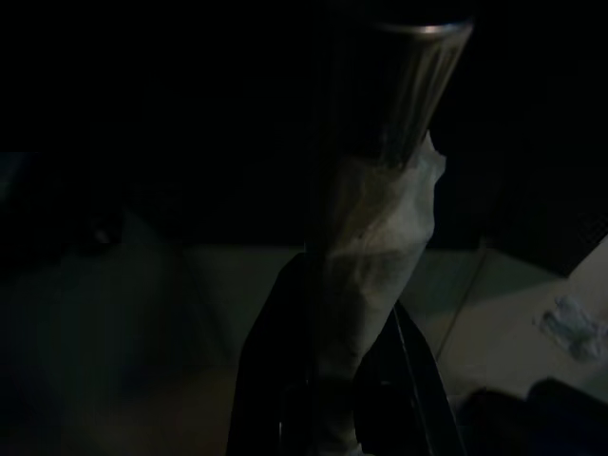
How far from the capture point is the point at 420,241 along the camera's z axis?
57 mm

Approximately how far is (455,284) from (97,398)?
849 mm

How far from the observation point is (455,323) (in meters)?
0.752

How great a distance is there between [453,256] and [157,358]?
0.713m

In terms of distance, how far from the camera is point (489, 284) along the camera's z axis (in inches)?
30.43

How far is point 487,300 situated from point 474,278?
0.052 metres

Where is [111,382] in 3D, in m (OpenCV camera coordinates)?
(-0.443, 0.357, 0.882)

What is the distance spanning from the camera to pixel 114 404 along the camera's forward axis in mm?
857

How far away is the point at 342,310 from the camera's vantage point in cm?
6.1

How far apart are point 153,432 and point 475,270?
77.1 cm

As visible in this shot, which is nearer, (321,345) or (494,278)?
(321,345)

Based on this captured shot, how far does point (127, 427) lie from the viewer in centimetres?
82.7

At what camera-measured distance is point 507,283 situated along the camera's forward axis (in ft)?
2.508

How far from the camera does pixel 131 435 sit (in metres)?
0.816

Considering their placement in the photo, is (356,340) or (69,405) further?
(69,405)

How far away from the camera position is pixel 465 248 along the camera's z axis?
2.628 feet

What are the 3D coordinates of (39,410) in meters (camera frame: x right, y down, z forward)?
(-0.625, 0.433, 0.901)

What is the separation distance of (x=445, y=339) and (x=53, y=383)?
3.031 ft

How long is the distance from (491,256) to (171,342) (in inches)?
29.40

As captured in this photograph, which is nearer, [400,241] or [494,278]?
[400,241]

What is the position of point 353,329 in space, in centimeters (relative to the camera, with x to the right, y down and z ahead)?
(0.9, 1.6, 6.2)
